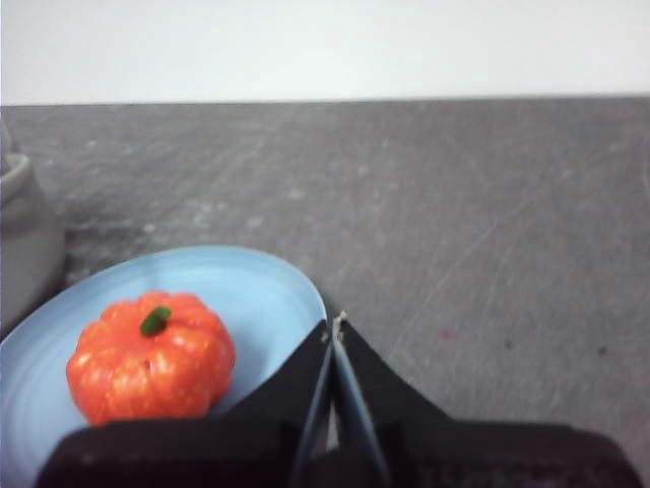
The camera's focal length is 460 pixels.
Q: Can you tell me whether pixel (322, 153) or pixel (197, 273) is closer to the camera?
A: Pixel (197, 273).
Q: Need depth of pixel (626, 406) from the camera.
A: About 24.1cm.
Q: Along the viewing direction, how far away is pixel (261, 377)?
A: About 27.6cm.
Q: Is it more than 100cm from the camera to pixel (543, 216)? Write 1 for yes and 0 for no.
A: 0
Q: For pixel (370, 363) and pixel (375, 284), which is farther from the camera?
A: Pixel (375, 284).
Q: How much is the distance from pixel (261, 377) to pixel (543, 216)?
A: About 27.9cm.
